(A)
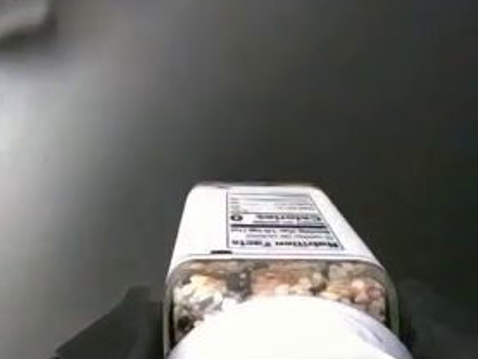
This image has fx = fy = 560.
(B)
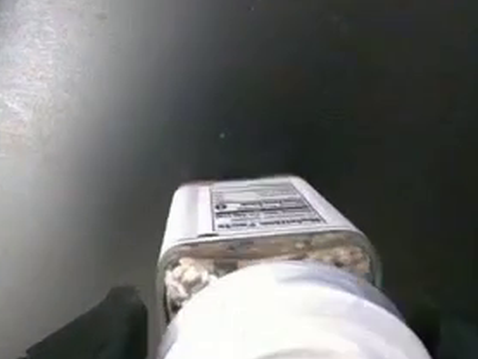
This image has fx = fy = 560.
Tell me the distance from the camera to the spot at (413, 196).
Around 16.9 cm.
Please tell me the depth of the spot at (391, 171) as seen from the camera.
Around 16.7 cm.
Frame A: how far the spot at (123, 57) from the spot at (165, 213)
Around 6.6 cm.
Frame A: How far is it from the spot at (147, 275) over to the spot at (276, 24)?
Around 11.9 cm.
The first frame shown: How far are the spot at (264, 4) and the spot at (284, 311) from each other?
Around 18.7 cm.
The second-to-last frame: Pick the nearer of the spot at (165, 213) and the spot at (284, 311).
The spot at (284, 311).
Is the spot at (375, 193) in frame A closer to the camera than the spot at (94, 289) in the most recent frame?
No.
